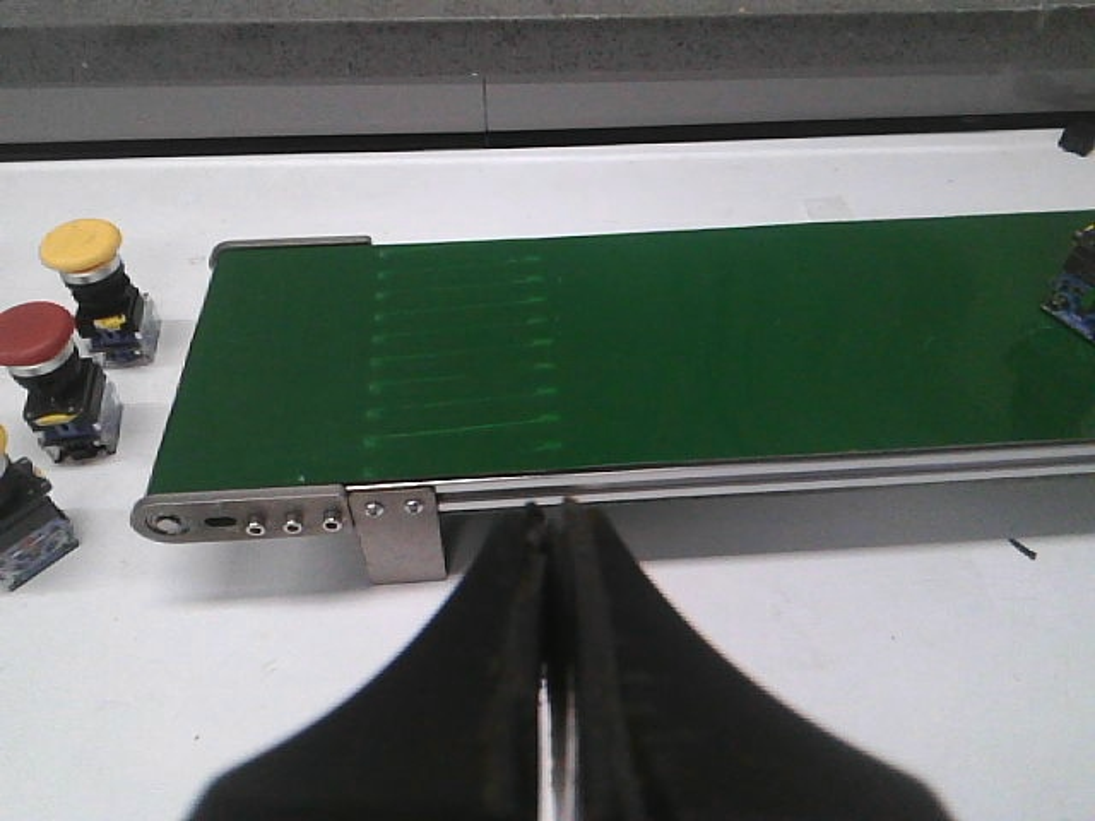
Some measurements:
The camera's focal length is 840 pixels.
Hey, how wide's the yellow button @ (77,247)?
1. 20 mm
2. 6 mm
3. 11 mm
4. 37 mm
4
